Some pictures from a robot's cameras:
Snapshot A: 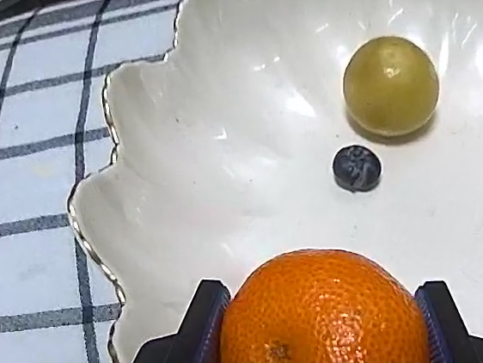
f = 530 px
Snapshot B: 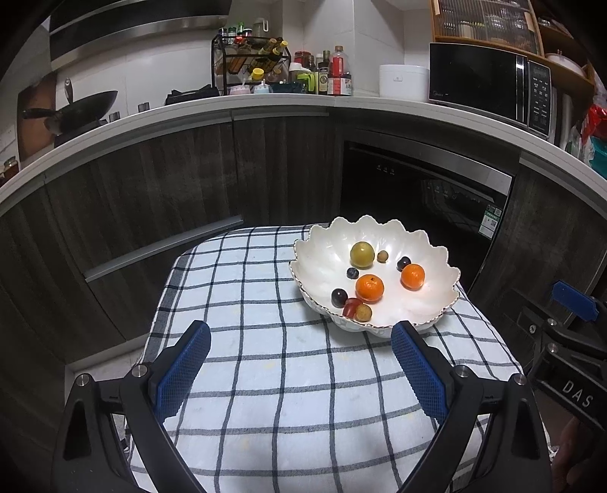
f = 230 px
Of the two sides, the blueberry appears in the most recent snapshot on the right.
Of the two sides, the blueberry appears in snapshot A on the right.
